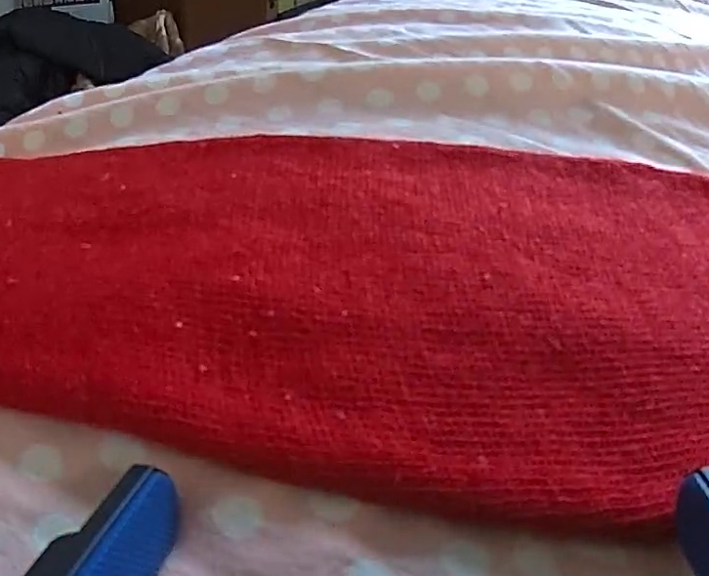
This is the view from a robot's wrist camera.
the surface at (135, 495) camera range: 9.5 centimetres
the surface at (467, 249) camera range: 15.7 centimetres
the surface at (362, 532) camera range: 10.5 centimetres
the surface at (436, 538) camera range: 10.5 centimetres
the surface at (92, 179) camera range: 17.9 centimetres
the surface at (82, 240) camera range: 15.6 centimetres
